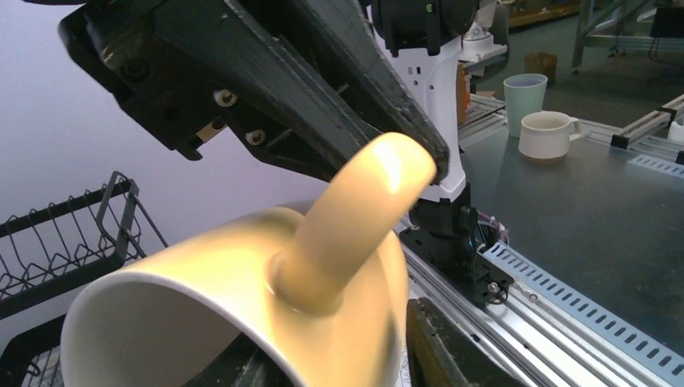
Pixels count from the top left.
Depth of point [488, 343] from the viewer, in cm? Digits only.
44.1
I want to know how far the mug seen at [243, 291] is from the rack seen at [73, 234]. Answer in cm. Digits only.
67.9
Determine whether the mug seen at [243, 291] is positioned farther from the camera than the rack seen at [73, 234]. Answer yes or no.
no
